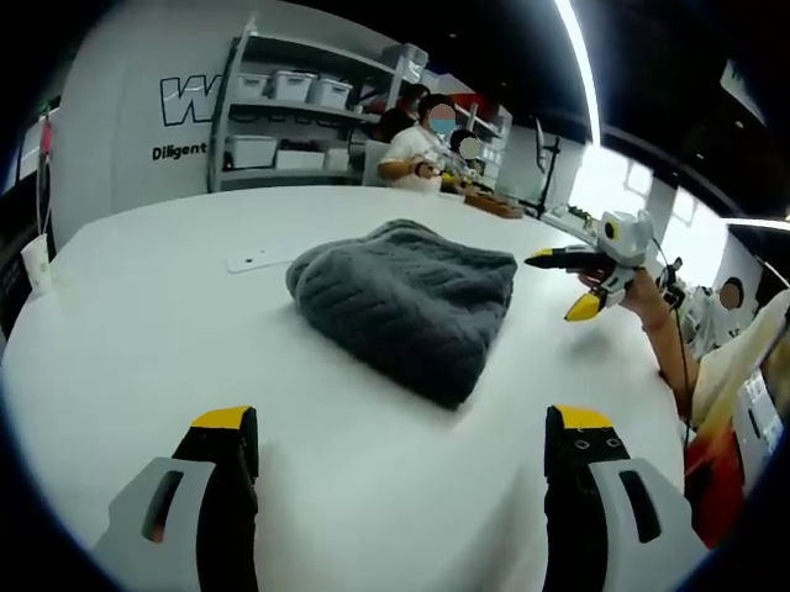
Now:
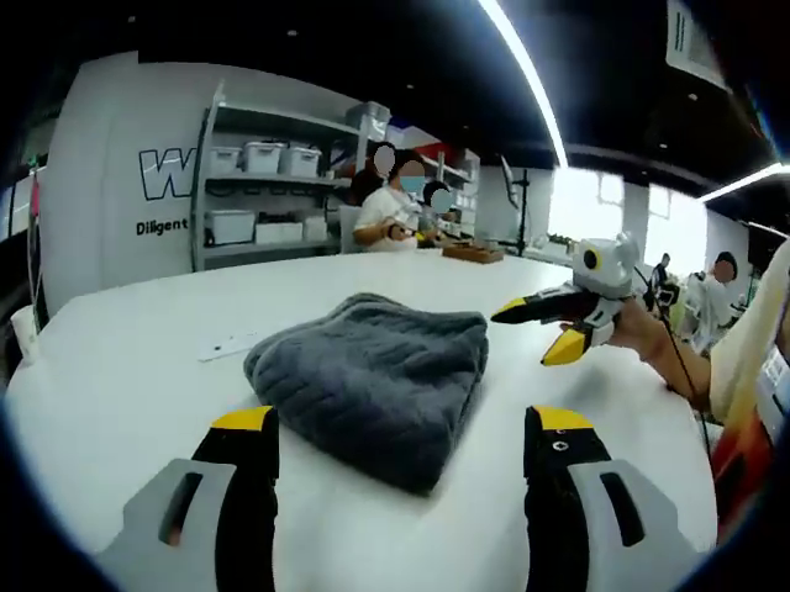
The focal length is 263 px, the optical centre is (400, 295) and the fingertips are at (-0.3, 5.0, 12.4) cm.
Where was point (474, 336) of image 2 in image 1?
[506, 274]
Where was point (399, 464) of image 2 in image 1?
[437, 375]
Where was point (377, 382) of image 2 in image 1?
[421, 299]
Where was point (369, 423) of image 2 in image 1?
[417, 333]
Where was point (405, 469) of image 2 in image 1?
[443, 379]
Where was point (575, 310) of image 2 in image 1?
[597, 265]
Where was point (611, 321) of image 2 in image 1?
[623, 288]
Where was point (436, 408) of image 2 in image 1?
[474, 328]
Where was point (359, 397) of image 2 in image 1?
[409, 308]
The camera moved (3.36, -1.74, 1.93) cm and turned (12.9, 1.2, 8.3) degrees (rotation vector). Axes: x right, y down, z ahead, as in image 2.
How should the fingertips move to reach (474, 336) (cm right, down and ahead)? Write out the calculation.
In image 1: (506, 274)
Lens distortion: too large to triangulate
Depth by eye ≈ 23.2 cm
Right of the camera ≈ 6.8 cm
Down from the camera ≈ 3.8 cm
Offset = (right, down, depth) - fingertips = (6.8, 3.8, 23.2) - (-0.3, 5.0, 12.4) = (7.1, -1.2, 10.8) cm
Between the fingers? no
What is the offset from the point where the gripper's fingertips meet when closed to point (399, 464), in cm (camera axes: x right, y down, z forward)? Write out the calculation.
In image 1: (437, 375)
Lens distortion: noticeable, but triangulation still works here
With the camera's turn undone = (437, 375) rotated by (-12.9, -1.2, -8.3) degrees = (452, 438)
Shift in x = 452 - 399 = 53 px
Pixels from centre = 452 - 400 = 52 px
Depth = (focal length × move right - pixels from centre × move ahead) / shift = (263 × 3.36 - 52 × 1.93) / 53 = (883.68 - 100.36) / 53 = 783.32 / 53 = 14.8 cm
Right of the camera ≈ -0.1 cm
Down from the camera ≈ 11.2 cm
Offset = (right, down, depth) - fingertips = (-0.1, 11.2, 14.8) - (-0.3, 5.0, 12.4) = (0.2, 6.2, 2.4) cm
Between the fingers? no
